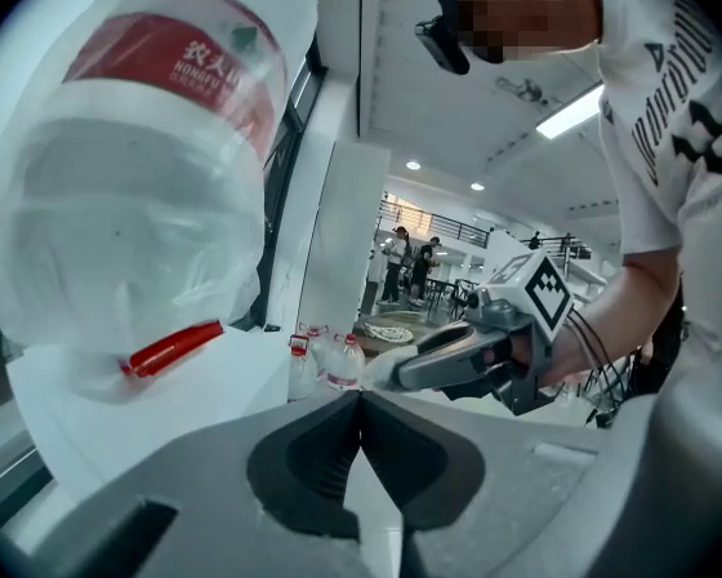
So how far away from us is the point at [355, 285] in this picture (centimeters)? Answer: Maybe 140.5 cm.
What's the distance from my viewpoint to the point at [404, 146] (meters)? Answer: It's 2.439 m away.
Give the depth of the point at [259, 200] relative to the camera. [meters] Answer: It's roughly 0.187 m from the lens.
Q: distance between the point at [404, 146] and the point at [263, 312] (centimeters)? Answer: They're about 282.2 cm apart.
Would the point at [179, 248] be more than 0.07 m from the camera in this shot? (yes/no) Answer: yes
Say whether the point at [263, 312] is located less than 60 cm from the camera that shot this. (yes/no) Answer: no
